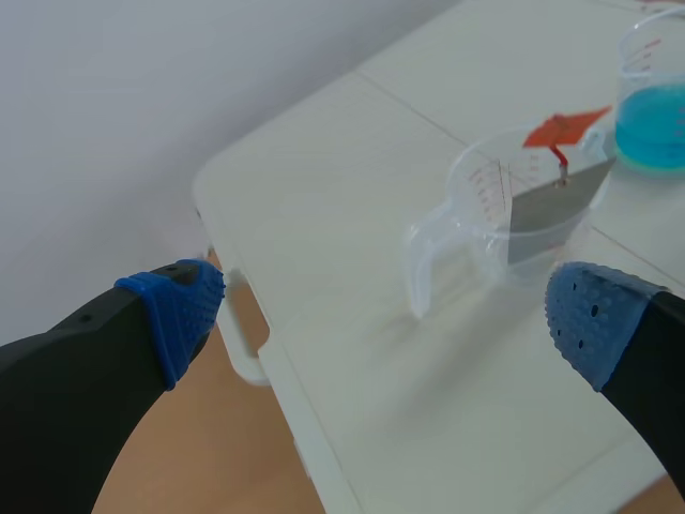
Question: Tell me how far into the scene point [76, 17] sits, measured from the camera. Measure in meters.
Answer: 0.519m.

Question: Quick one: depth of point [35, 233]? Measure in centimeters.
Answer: 64.5cm.

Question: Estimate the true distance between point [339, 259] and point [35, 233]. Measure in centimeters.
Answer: 54.2cm.

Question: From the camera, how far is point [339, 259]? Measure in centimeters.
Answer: 38.7cm.

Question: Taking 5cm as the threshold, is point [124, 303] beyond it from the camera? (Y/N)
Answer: Y.

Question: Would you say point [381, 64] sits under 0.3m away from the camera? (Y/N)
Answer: N.

